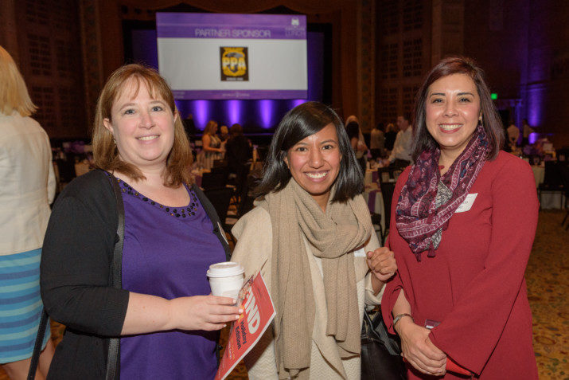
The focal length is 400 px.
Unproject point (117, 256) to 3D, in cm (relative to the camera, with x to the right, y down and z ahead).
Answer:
(-48, 19, 114)

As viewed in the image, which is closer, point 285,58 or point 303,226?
point 303,226

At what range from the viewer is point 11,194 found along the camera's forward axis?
2.06 m

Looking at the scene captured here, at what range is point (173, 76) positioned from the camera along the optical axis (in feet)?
44.6

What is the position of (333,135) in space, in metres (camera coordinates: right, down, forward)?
(0.20, -0.23, 1.65)

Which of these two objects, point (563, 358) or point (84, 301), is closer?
point (84, 301)

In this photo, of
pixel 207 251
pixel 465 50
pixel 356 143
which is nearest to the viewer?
pixel 207 251

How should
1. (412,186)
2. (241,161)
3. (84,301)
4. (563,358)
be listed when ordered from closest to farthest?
(84,301) < (412,186) < (563,358) < (241,161)

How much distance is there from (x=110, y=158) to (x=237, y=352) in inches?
31.6

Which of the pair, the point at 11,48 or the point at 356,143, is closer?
the point at 356,143

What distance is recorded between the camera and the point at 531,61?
13.9 m

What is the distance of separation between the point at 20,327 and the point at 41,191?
2.36 ft

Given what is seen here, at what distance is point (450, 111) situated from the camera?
58.0 inches

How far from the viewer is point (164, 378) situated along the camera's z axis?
1.25 metres

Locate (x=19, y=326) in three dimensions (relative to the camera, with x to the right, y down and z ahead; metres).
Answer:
(-1.36, 0.70, 2.03)

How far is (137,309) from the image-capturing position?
3.54 feet

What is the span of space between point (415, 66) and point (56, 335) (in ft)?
41.8

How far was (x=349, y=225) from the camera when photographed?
1.69 m

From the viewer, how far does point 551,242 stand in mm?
5945

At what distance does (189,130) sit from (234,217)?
6.67m

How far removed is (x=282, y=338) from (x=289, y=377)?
0.17m

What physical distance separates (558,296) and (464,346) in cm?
369

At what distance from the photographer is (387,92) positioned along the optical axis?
1420 cm
